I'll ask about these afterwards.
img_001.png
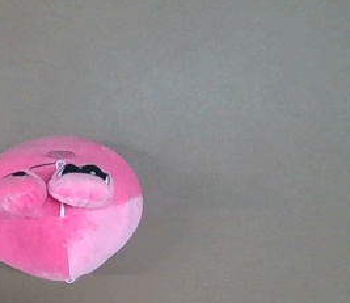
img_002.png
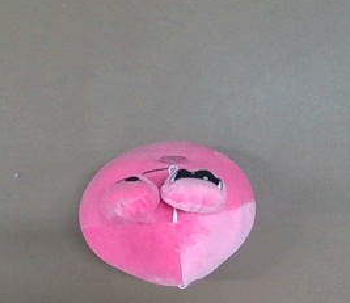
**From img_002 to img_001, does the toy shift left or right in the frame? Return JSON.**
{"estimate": "left"}

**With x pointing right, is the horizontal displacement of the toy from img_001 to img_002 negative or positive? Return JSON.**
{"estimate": "positive"}

